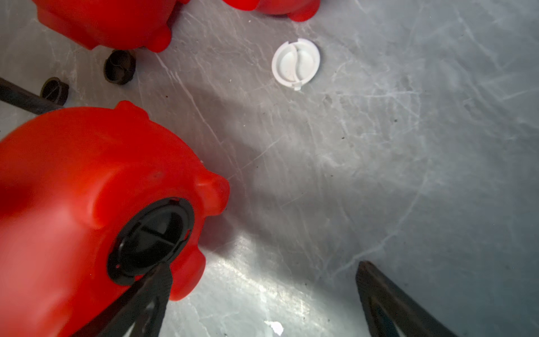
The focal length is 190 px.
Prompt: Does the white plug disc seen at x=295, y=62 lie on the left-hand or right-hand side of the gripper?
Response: right

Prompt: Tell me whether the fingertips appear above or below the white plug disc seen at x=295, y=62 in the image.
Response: below

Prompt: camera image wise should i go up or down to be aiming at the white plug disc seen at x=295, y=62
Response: up

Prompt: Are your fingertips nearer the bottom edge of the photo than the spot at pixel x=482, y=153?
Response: yes

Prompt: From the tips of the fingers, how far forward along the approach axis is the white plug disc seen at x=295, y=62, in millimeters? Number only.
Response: 100

